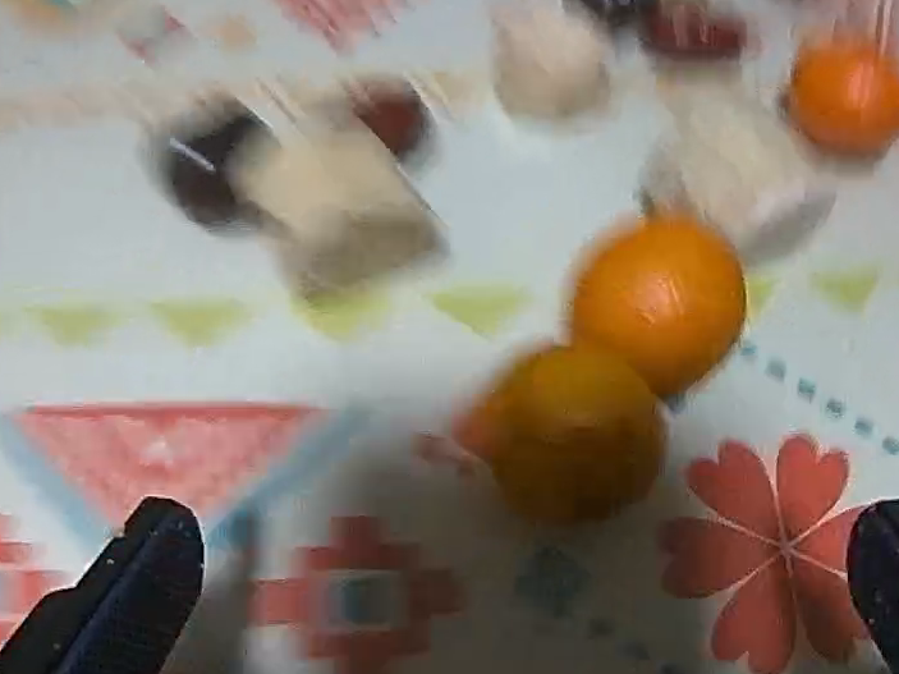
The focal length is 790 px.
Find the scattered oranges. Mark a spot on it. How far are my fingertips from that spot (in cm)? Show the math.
Where the fingertips would meet: pixel (525, 484), depth ≈ 13.1 cm
Scattered oranges: pixel (659, 301), depth ≈ 13.8 cm
Forward = object depth − fingertip depth = 13.8 − 13.1 = 0.7 cm
Right of the fingertips ≈ 2.4 cm
Down from the fingertips ≈ -3.1 cm
Distance = √(forward² + right² + down²) = √(0.7² + 2.4² + (-3.1)²) = 4.0 cm
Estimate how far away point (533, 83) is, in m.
0.19
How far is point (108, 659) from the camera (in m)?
0.08
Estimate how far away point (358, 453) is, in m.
0.15
